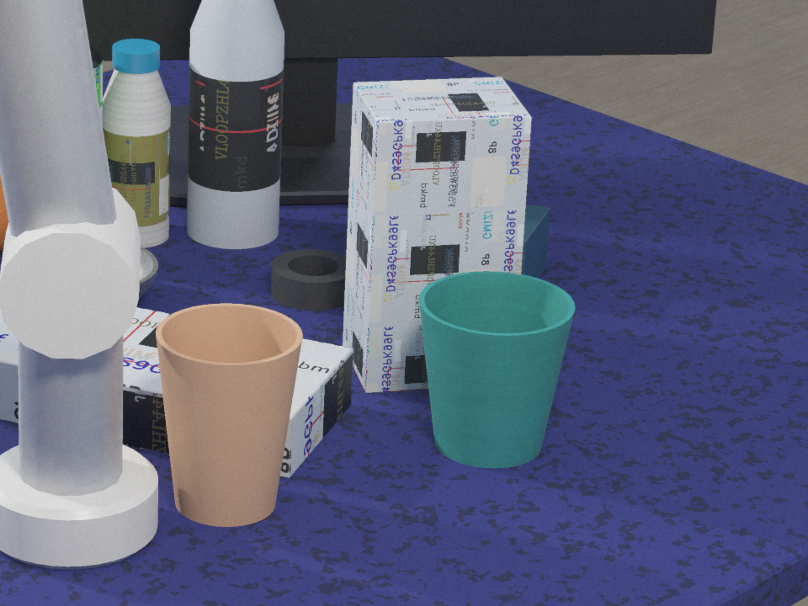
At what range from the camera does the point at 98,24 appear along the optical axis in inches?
79.57

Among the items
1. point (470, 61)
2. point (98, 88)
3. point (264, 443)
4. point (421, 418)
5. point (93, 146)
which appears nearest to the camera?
point (93, 146)

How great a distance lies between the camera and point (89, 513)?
1537 millimetres

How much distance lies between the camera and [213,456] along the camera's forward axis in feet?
5.176

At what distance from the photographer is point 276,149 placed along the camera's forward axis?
6.337 feet

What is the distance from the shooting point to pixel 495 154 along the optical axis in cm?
171.0

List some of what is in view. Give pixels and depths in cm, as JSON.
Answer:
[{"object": "cup", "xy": [227, 407], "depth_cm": 156.1}, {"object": "bottle", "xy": [140, 135], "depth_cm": 190.3}]

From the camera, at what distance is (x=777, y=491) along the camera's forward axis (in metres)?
1.667

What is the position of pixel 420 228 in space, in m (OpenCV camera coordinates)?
(0.009, -0.043, 1.719)

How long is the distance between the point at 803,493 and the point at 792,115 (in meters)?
2.931

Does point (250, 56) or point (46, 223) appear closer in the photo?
point (46, 223)

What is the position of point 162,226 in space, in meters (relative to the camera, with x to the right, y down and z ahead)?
(-0.156, -0.049, 1.939)

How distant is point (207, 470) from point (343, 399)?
16.0 centimetres

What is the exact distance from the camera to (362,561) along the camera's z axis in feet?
5.158

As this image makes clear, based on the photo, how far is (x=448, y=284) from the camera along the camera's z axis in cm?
169.6

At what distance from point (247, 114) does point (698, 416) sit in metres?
0.363

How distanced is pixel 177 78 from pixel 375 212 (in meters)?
0.553

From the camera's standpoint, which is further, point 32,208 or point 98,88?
point 98,88
